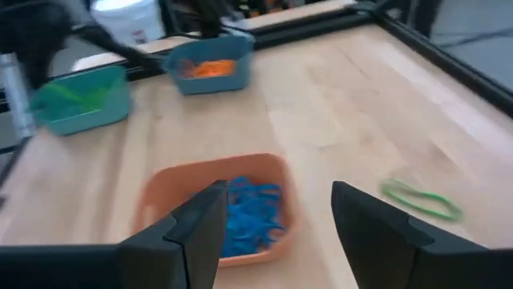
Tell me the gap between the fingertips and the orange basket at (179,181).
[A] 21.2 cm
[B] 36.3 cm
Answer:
A
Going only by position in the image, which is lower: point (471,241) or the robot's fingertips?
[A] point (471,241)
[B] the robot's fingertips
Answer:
A
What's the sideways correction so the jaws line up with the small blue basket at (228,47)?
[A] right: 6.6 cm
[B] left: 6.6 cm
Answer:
B
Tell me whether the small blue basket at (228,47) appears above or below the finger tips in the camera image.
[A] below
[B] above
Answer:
B
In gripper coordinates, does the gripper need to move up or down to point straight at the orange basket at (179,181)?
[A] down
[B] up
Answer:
A
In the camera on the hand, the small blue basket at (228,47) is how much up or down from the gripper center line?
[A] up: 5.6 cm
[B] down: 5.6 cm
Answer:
A
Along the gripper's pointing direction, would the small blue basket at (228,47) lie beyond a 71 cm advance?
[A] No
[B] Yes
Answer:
A
